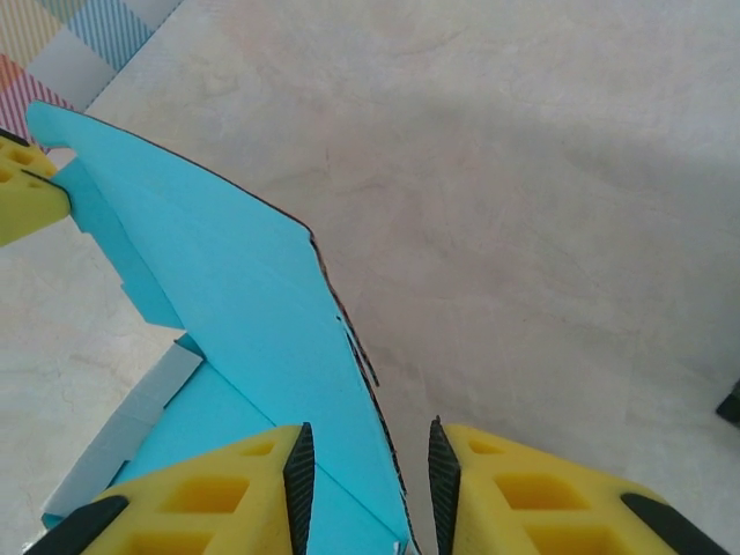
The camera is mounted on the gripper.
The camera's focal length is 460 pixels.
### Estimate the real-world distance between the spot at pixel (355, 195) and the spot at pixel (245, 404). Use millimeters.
159 millimeters

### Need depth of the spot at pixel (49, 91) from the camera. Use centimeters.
68.3 centimeters

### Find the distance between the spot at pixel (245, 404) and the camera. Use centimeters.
28.8 centimeters

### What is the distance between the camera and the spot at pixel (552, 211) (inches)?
9.7 inches

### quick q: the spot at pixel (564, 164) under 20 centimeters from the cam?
Nope

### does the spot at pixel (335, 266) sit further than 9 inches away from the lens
Yep

